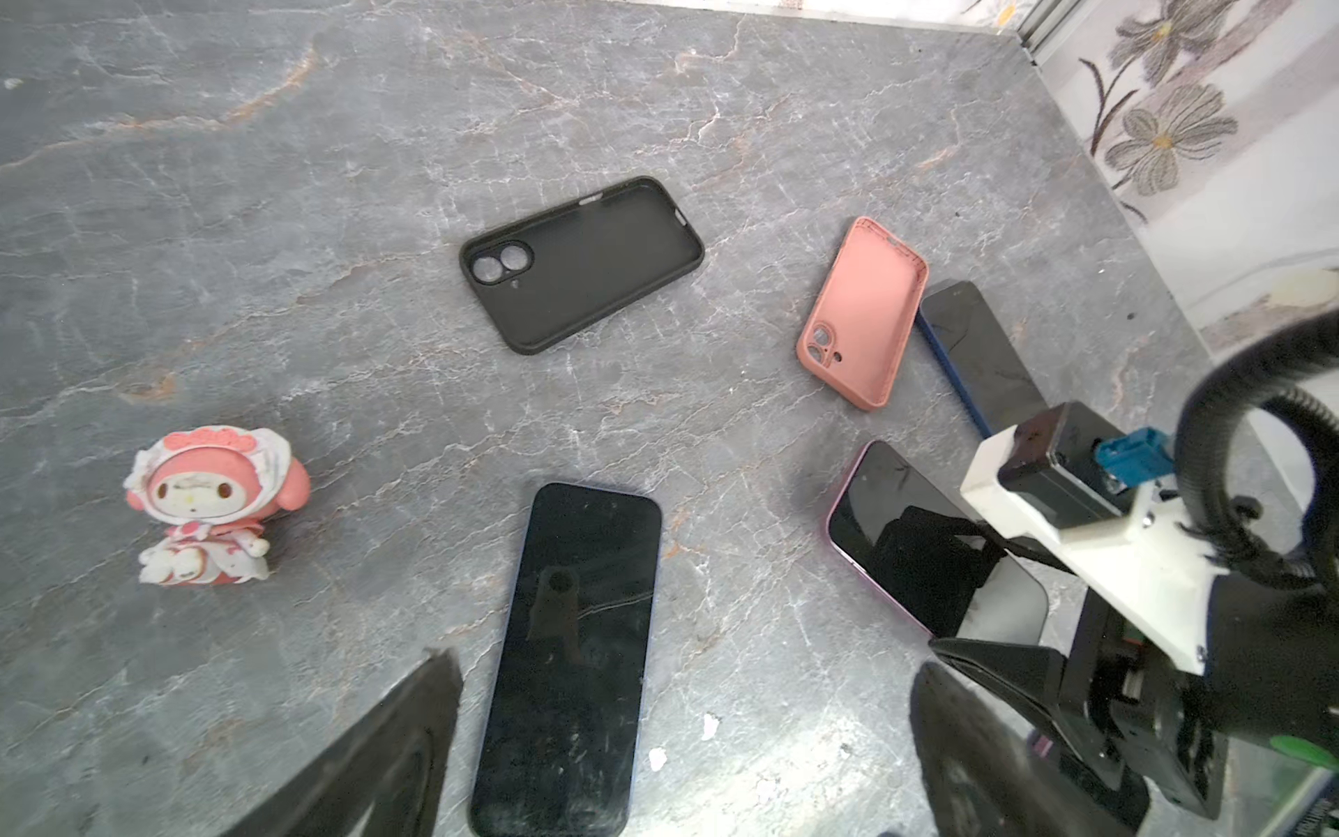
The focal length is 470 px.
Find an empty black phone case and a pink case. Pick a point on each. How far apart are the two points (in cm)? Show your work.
Empty black phone case: pixel (579, 264), depth ≈ 30.1 cm
Pink case: pixel (862, 311), depth ≈ 36.0 cm
Offset in the image plane ≈ 20.5 cm
Depth offset = 36.0 - 30.1 = 5.9 cm
Total distance = √(offset in the image plane² + depth offset²) = √(20.5² + 5.9²) = 21.3 cm
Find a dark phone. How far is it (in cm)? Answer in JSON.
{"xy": [572, 653], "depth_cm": 22.7}
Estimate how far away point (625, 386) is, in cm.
28.7
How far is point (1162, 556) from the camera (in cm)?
16.0
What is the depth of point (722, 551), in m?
0.27
